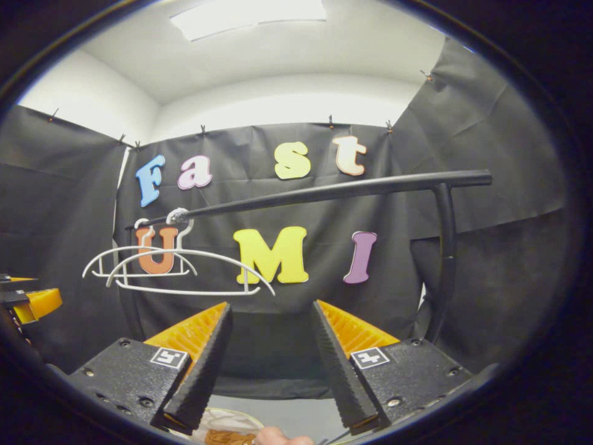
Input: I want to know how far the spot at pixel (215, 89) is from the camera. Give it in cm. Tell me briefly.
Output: The spot at pixel (215, 89) sits 148.2 centimetres from the camera.
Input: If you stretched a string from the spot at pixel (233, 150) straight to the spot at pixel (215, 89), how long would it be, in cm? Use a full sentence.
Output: The real-world distance between the spot at pixel (233, 150) and the spot at pixel (215, 89) is approximately 132.0 centimetres.
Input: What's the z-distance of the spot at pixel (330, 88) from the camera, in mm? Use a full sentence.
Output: The spot at pixel (330, 88) is at a depth of 1468 millimetres.
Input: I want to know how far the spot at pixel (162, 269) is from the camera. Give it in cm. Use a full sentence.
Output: The distance between the lens and the spot at pixel (162, 269) is 73.1 centimetres.
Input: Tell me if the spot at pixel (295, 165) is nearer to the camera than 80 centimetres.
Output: Nope
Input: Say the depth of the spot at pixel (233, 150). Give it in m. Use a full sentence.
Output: The distance from the camera to the spot at pixel (233, 150) is 0.989 metres.
